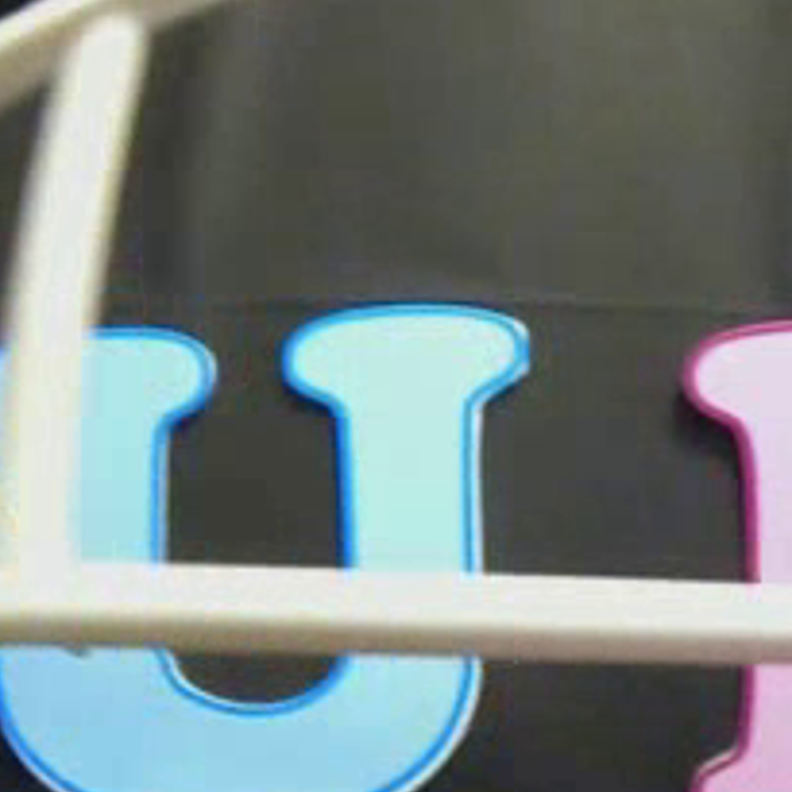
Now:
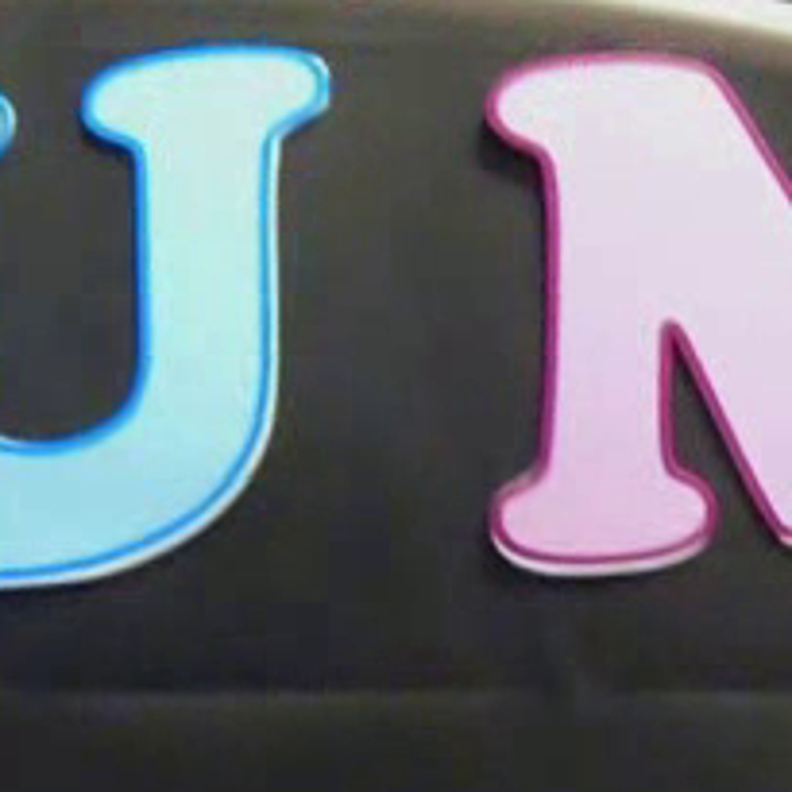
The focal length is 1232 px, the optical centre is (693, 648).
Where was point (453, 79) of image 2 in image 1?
[651, 344]
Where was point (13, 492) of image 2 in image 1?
[222, 750]
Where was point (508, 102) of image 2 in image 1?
[705, 371]
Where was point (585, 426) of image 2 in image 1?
[784, 704]
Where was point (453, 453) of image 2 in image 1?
[656, 728]
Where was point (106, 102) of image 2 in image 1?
[307, 358]
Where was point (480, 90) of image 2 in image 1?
[678, 358]
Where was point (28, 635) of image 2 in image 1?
out of view
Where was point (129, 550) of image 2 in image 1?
out of view
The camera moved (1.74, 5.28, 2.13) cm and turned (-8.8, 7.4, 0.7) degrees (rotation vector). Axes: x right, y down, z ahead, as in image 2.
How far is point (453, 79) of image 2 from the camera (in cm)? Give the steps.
In image 1: (651, 344)
Lens distortion: too large to triangulate
Depth ≈ 52.2 cm
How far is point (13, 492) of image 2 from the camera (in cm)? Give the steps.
In image 1: (222, 750)
Lens distortion: too large to triangulate
Depth ≈ 49.0 cm
